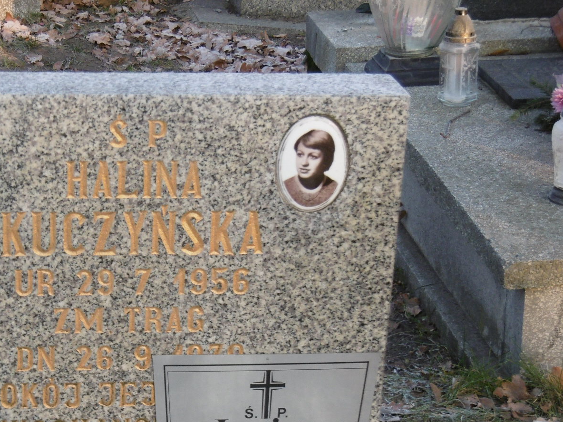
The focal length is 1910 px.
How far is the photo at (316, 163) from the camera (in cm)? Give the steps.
Opposite edges: (311, 115), (311, 211)
Actual size ≈ 11.8 cm
Apparent size = 211 - 115 = 96 px
Depth = focal length * actual size / apparent size = 1910 * 11.8 / 96 = 234.8 cm
